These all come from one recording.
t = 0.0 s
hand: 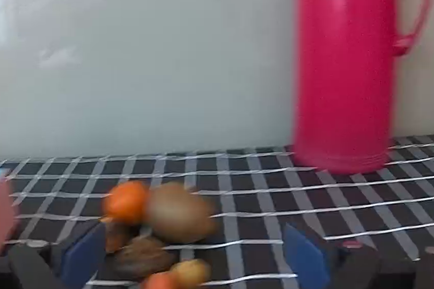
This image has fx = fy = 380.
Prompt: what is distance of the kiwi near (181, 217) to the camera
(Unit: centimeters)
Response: 30.8 centimetres

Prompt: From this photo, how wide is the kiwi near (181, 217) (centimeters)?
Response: 5.8 centimetres

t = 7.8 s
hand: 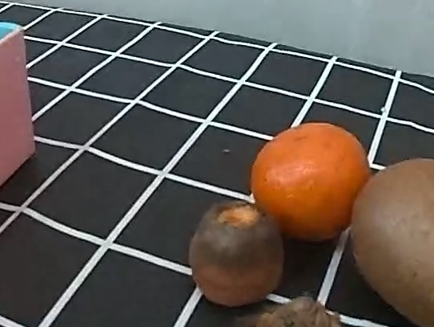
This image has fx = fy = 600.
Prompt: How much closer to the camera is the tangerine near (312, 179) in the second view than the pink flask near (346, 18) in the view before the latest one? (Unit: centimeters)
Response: 18.5 centimetres

